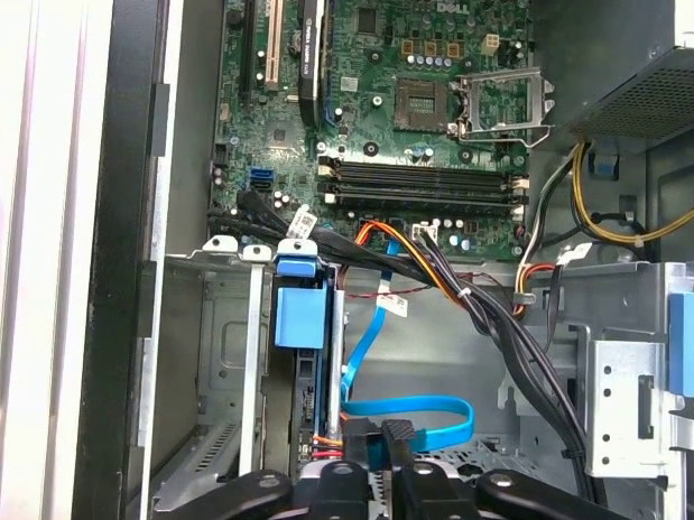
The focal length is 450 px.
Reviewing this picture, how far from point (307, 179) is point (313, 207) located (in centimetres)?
2.2

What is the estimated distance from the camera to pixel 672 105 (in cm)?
27.7

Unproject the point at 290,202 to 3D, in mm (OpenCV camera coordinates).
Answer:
(-43, -44, 341)

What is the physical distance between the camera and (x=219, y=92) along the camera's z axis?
0.345 m

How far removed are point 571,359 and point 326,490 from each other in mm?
309

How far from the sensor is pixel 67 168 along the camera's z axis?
353 mm

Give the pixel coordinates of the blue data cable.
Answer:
(412,406)

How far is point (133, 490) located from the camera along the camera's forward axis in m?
0.179

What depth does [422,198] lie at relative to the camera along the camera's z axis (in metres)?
0.335

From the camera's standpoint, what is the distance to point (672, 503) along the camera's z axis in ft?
0.644

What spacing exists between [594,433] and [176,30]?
10.07 inches

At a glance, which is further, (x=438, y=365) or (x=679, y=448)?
(x=438, y=365)

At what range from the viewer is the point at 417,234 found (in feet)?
1.041

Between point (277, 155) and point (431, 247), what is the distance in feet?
0.453

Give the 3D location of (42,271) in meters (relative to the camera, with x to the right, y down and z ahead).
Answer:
(-0.239, 0.009, 0.345)

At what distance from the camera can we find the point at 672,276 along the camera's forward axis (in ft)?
0.663

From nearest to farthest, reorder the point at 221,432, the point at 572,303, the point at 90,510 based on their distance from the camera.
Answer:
the point at 90,510, the point at 572,303, the point at 221,432
